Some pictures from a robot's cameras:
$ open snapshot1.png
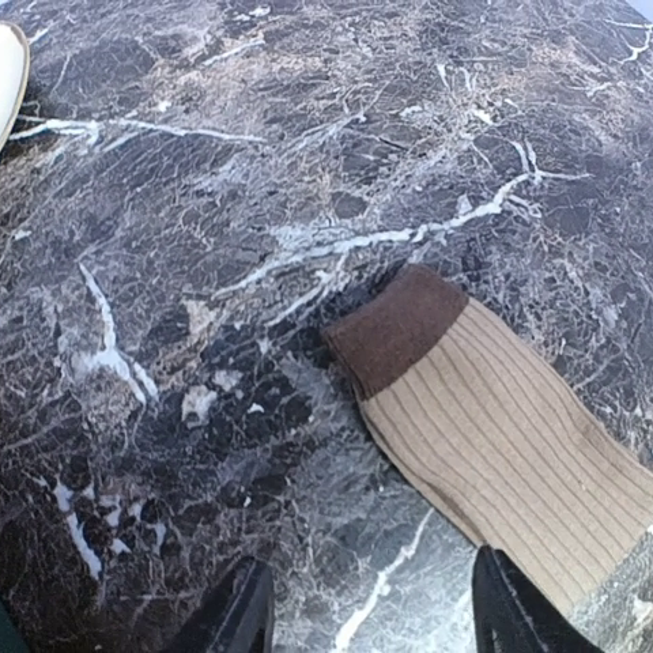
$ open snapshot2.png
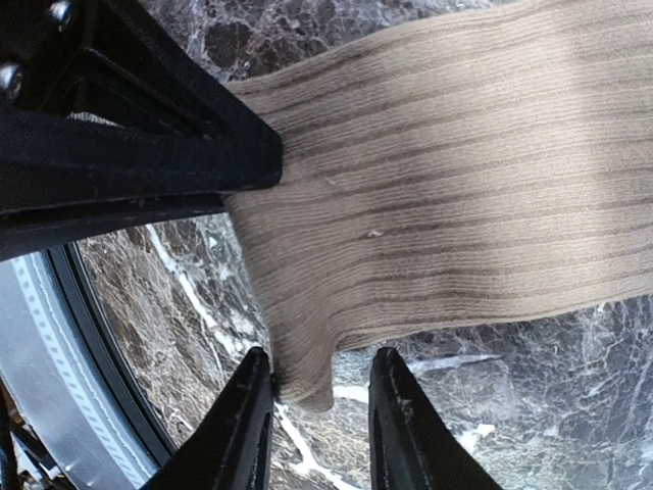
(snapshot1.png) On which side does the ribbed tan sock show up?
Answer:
right
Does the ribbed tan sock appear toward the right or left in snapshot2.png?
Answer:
right
